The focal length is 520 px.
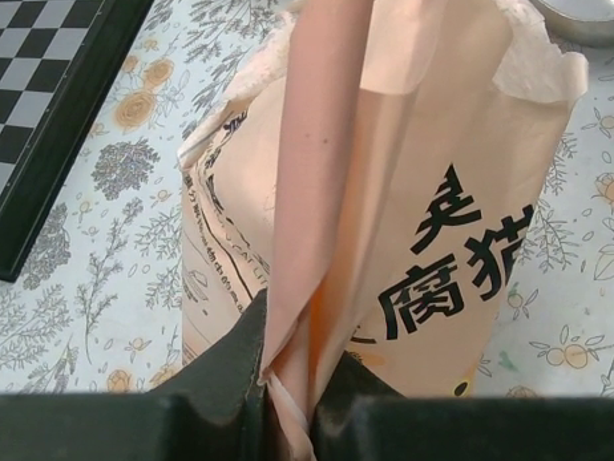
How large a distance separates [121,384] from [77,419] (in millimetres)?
344

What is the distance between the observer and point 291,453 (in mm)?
76

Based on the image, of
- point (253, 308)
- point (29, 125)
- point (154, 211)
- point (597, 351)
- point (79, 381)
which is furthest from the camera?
point (29, 125)

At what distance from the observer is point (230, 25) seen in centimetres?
46.5

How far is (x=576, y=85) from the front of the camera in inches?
5.69

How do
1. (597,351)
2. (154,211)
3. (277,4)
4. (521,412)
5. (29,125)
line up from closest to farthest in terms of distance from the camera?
(521,412) < (597,351) < (154,211) < (29,125) < (277,4)

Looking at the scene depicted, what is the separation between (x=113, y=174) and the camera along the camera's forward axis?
428 mm

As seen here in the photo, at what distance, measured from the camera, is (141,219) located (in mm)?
400

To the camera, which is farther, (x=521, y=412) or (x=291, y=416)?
(x=291, y=416)

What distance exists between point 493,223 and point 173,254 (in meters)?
0.270

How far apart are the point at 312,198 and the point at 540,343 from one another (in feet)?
0.863

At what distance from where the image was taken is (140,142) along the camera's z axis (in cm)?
43.5

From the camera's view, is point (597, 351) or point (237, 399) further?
point (597, 351)

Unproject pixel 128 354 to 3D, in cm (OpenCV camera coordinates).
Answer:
(-12.3, 8.5, 35.3)

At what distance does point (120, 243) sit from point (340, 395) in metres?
0.350

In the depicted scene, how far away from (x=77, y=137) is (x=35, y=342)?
0.181 metres

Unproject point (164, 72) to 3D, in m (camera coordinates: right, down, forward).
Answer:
(-0.128, -0.141, 0.464)

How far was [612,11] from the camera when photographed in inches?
14.29

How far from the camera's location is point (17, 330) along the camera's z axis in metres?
0.388

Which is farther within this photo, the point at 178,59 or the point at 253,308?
the point at 178,59

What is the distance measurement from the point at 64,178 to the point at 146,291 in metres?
0.147

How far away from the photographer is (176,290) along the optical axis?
1.195 ft

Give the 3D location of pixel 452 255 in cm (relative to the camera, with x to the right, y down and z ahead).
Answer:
(4.3, 0.8, 15.7)
